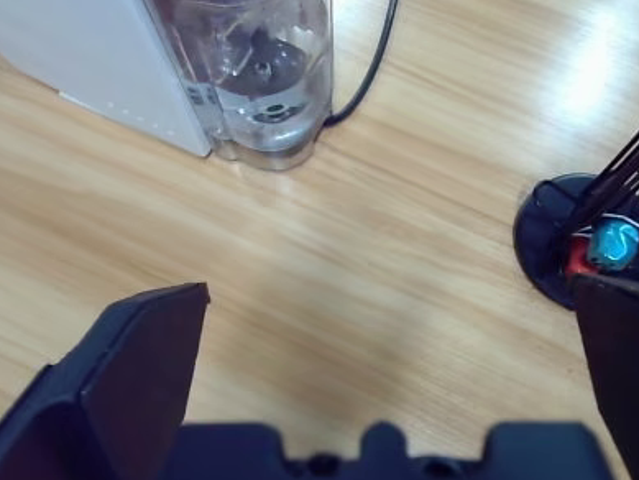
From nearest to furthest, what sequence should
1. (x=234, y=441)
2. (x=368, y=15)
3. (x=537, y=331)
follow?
1. (x=234, y=441)
2. (x=537, y=331)
3. (x=368, y=15)

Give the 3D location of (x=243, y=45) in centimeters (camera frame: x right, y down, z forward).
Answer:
(-3.7, -9.7, 27.0)

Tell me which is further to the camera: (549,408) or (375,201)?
(375,201)

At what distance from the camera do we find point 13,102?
41.1cm

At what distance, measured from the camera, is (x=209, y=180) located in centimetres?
38.0

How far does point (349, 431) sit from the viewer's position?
11.94 inches

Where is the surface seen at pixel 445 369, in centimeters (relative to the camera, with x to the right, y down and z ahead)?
(8.5, 8.7, 31.6)

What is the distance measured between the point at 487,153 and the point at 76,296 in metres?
0.31

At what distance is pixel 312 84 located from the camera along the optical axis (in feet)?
1.07

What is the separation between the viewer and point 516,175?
0.37 m

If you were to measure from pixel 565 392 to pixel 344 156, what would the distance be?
0.771 ft

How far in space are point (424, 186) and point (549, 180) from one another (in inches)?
3.68

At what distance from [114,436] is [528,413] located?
29.2cm

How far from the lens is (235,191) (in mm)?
376

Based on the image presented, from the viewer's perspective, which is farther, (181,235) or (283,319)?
(181,235)

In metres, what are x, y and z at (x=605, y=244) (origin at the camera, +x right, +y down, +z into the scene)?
(0.171, 0.001, 0.278)

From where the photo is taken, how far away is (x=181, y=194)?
37.6 centimetres

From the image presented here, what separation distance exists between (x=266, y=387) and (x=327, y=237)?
114 millimetres

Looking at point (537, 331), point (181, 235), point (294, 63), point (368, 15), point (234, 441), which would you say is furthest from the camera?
point (368, 15)

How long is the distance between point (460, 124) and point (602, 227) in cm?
15.0

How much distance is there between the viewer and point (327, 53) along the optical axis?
1.075 ft

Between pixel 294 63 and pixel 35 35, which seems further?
pixel 35 35

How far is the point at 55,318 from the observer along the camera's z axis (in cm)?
34.2
